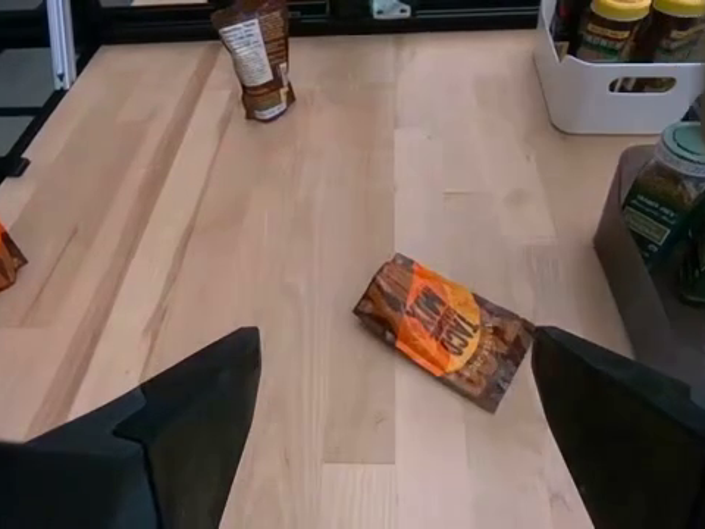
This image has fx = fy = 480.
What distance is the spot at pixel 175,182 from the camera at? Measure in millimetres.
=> 483 millimetres
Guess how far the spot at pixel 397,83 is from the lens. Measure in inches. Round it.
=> 22 inches
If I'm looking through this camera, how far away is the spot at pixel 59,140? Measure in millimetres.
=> 542 millimetres
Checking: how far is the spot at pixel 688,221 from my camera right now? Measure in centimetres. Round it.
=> 33 centimetres
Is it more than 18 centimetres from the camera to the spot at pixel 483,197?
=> yes
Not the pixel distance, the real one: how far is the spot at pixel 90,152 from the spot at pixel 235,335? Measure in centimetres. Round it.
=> 52 centimetres
